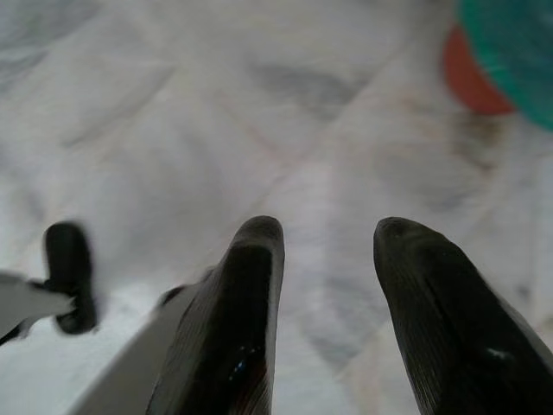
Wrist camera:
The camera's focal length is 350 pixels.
<question>Roughly how far is the spot at (401, 333) from the spot at (21, 201) in the actual scene?</question>
<answer>740 mm.</answer>
<question>Where along the depth axis is the spot at (448, 272), counting from the camera?</question>
<answer>66 mm.</answer>
<question>Depth estimate for the spot at (21, 201), please.</question>
<answer>635 mm.</answer>
<question>Is the spot at (260, 208) less than 300 mm away from where the picture was taken?</question>
<answer>No.</answer>
<question>Tell me if the spot at (147, 263) is beyond 400 mm from the camera.</question>
<answer>Yes.</answer>
<question>So is the spot at (401, 333) further from the camera than 200 mm, would you say?</question>
<answer>No.</answer>
